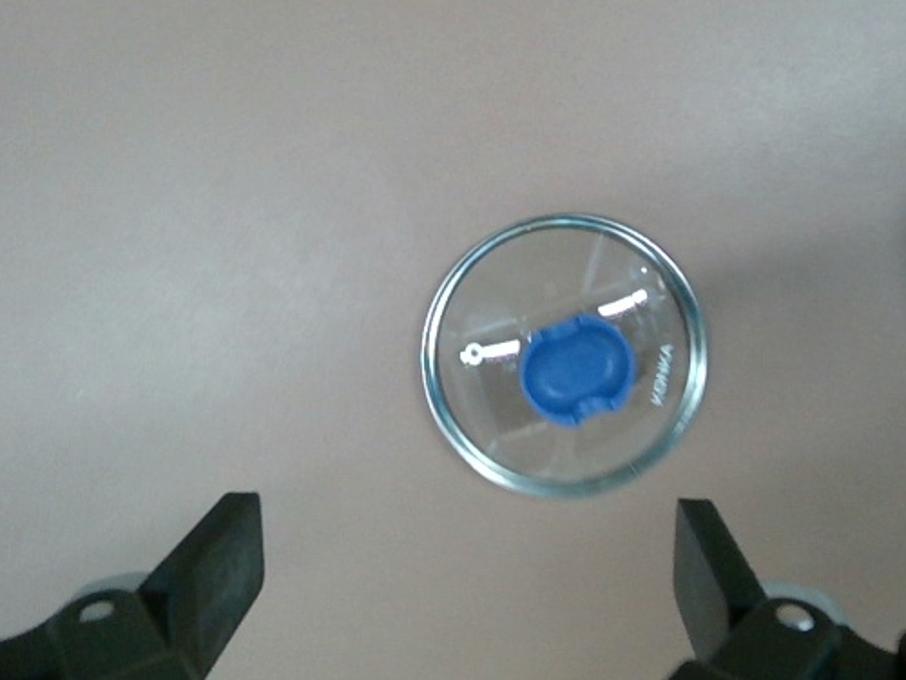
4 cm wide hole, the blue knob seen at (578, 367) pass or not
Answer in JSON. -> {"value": false}
